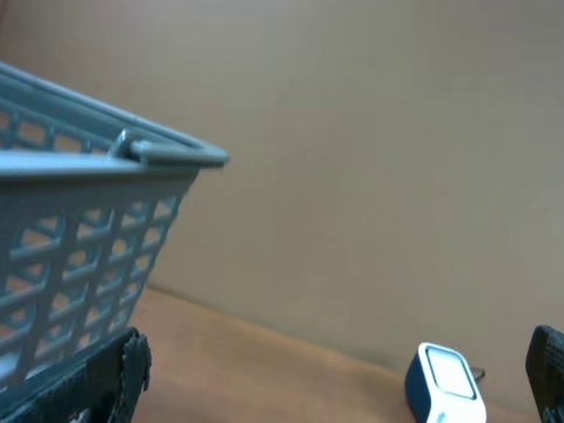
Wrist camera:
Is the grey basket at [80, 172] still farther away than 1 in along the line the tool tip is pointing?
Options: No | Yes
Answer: Yes
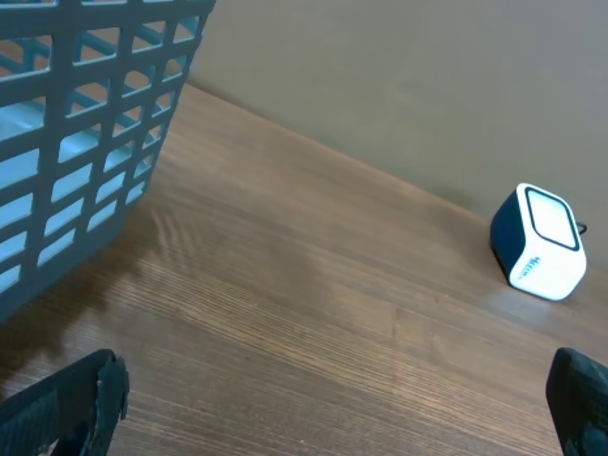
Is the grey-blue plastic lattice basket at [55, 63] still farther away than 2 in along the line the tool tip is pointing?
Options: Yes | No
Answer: Yes
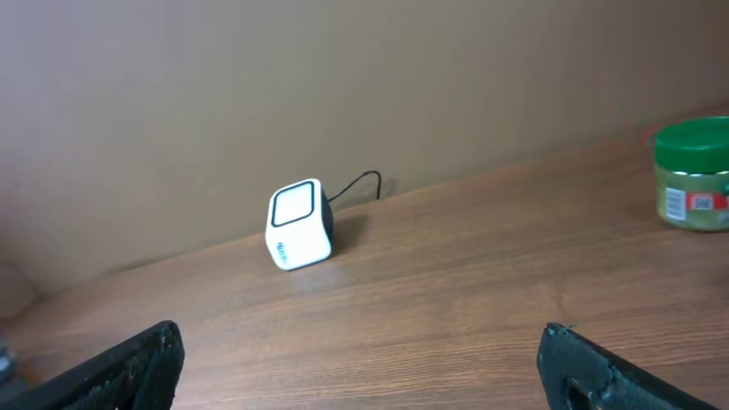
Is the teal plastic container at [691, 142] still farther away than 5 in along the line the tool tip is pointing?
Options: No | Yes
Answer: Yes
